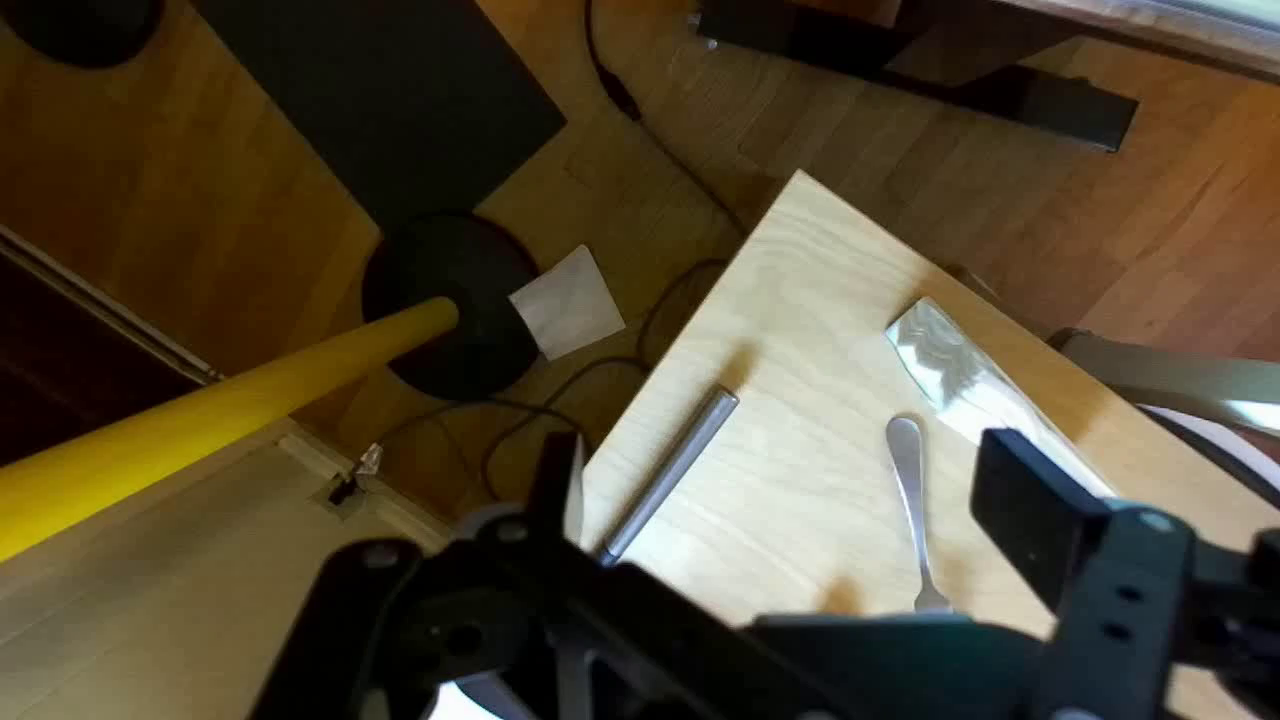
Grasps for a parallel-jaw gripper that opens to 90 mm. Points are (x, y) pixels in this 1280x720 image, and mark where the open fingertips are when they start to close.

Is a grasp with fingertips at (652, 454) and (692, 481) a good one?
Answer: Yes

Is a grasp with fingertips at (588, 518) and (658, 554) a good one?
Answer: No

